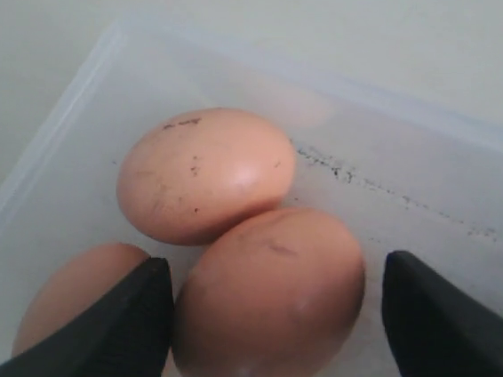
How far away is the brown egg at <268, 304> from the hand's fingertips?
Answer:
2.3 centimeters.
